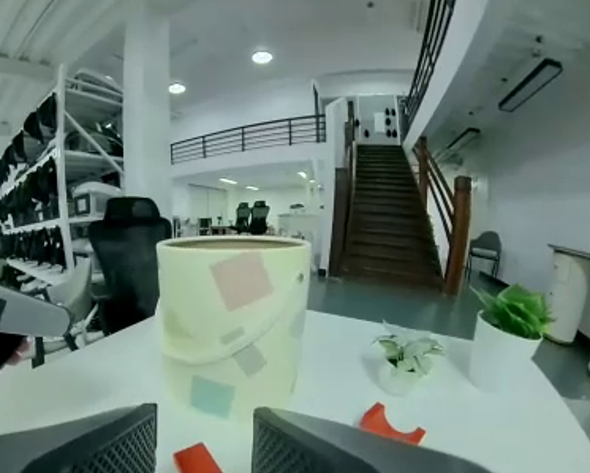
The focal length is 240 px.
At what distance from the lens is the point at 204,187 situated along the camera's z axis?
240.81 inches

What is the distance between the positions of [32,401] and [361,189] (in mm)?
4467

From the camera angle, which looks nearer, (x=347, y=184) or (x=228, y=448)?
(x=228, y=448)

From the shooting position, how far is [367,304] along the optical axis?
2.144 metres

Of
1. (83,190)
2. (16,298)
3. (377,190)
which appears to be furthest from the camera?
(377,190)

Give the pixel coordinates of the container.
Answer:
(233, 309)

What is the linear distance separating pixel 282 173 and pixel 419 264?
385.1cm

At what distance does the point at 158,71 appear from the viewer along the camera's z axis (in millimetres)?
1386

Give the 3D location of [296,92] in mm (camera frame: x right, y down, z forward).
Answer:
(214, -3551, 5934)

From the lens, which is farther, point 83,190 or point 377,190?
point 377,190

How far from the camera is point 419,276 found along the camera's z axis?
2.888m

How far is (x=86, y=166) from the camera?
128.6 centimetres

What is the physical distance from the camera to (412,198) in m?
4.002

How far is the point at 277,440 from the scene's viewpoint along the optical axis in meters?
0.074

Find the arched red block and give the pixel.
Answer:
(391, 423)

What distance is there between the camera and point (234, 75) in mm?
5470

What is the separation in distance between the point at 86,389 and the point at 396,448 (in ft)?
1.112

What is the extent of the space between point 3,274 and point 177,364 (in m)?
3.360

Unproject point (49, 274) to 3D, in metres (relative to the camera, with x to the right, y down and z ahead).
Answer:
(-1.575, 0.167, 1.023)
